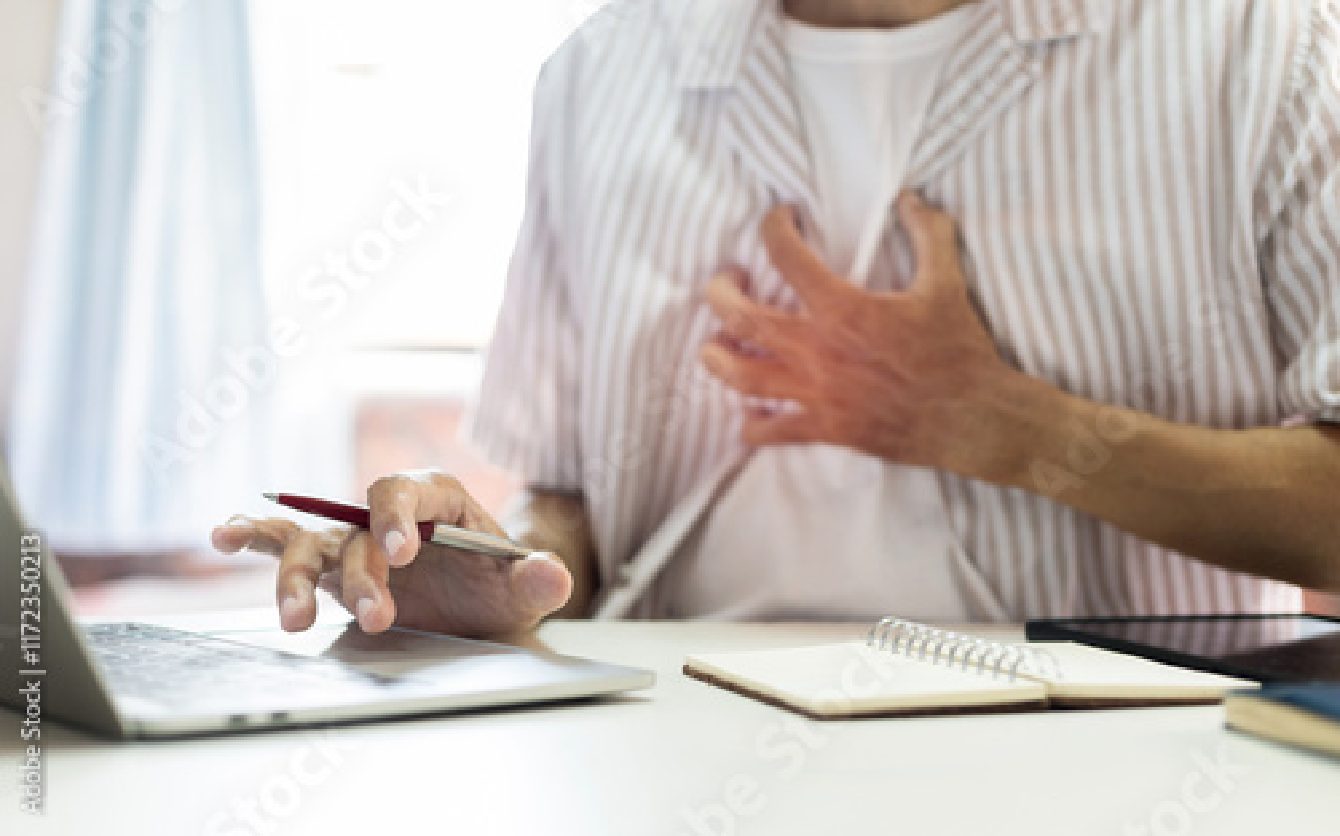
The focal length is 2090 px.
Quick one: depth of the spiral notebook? I'd say 81.3 cm.
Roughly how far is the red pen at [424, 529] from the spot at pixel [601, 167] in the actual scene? It's about 48.4 cm.
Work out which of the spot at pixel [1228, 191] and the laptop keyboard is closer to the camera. Going with the laptop keyboard.
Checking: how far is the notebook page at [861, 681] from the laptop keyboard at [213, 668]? My estimate is 24.8 cm.
